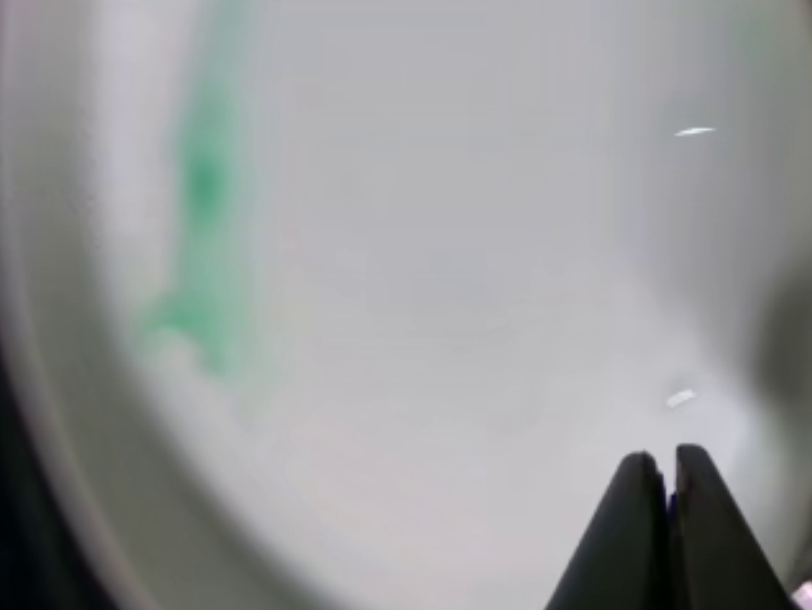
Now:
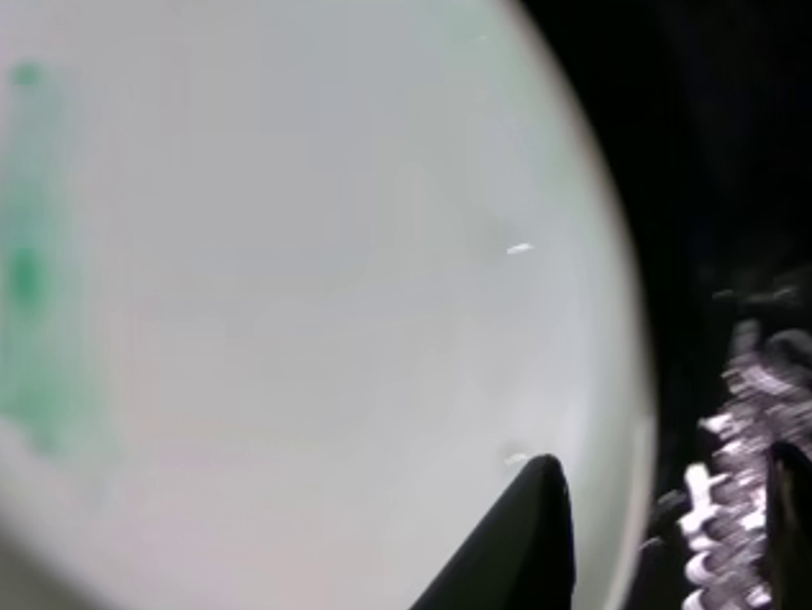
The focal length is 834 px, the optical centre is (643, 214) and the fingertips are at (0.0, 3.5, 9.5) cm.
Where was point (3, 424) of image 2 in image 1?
[177, 338]
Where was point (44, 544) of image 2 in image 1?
[207, 468]
